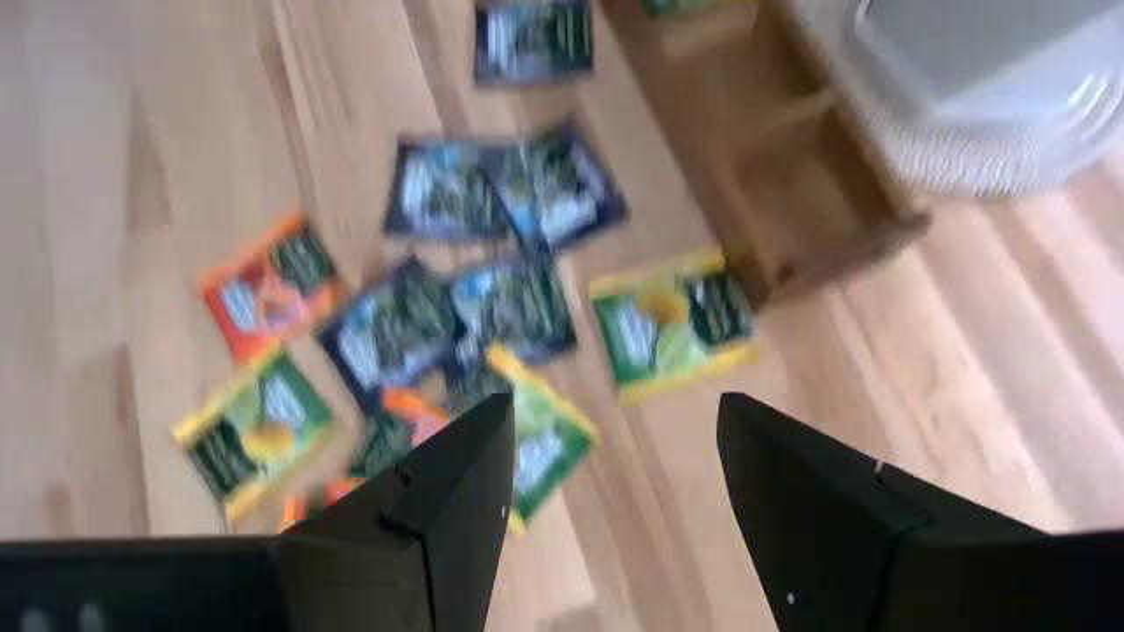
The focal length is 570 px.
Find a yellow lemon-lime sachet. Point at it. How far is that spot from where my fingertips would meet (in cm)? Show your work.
Where the fingertips would meet: at (629, 416), depth ≈ 10.9 cm
Yellow lemon-lime sachet: at (673, 308), depth ≈ 30.4 cm
Ahead = object depth - fingertip depth = 30.4 - 10.9 = 19.5 cm
Right of the fingertips ≈ 4.3 cm
Down from the fingertips ≈ -2.5 cm
Straight-line distance = sqrt(ahead^2 + right^2 + down^2) = sqrt(19.5^2 + 4.3^2 + (-2.5)^2) = 20.1 cm
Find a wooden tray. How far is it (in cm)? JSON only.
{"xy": [805, 208], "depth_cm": 30.6}
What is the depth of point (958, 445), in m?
0.276
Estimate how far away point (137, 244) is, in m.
0.355
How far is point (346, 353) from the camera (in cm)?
31.8
